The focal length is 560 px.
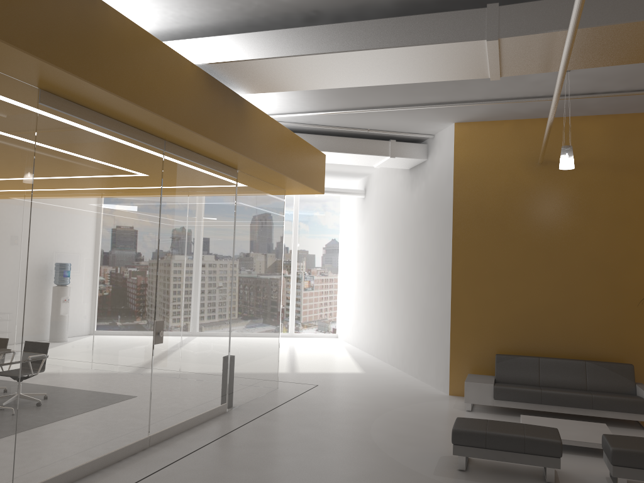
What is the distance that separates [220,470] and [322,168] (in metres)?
5.59

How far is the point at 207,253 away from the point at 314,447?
265 centimetres

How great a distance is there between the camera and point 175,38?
6327 millimetres

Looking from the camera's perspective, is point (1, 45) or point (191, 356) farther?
point (191, 356)

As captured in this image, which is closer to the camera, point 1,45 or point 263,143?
point 1,45

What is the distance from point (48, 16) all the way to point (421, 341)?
27.0 feet

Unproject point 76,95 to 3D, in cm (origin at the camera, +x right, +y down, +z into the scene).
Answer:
(-203, -121, 461)

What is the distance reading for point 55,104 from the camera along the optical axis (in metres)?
4.62

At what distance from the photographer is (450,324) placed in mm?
9140

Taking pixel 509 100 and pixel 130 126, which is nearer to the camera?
pixel 130 126

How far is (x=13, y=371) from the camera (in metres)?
4.26

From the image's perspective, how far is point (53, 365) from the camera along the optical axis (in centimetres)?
464

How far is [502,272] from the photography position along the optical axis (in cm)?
894

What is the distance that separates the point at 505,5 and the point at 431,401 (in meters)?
5.82

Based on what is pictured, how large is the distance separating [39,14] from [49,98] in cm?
87

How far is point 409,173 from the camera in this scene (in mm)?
11404

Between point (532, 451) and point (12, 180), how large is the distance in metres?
5.07

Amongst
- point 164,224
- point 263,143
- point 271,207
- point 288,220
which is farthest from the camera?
point 288,220

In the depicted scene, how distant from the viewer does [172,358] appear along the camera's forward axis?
20.6ft

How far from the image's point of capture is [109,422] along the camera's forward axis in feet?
17.4

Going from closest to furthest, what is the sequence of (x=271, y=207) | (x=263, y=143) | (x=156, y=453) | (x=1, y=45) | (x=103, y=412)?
(x=1, y=45), (x=103, y=412), (x=156, y=453), (x=263, y=143), (x=271, y=207)

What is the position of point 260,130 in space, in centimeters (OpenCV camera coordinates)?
(-79, -144, 722)

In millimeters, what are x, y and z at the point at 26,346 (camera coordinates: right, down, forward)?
(-2322, 827, 4377)
